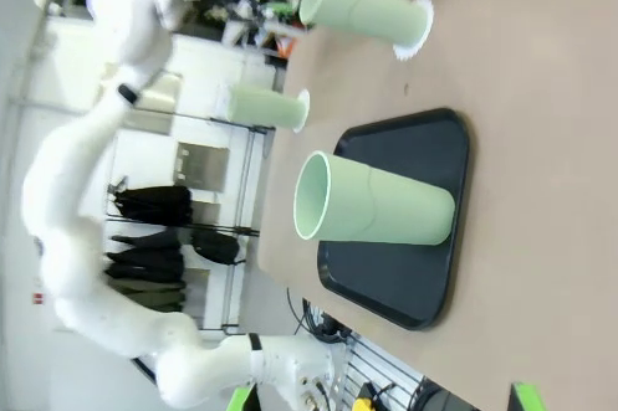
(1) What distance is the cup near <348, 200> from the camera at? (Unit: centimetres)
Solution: The distance from the camera to the cup near <348, 200> is 40.6 centimetres.
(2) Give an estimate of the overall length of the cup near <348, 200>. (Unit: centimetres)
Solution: In the real world, the longest dimension of the cup near <348, 200> is about 17.0 centimetres.
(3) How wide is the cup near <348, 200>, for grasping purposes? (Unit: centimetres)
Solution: The cup near <348, 200> is roughly 7.3 centimetres across.
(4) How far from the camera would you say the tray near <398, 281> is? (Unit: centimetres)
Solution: The estimated depth of the tray near <398, 281> from the camera is 56.9 centimetres.
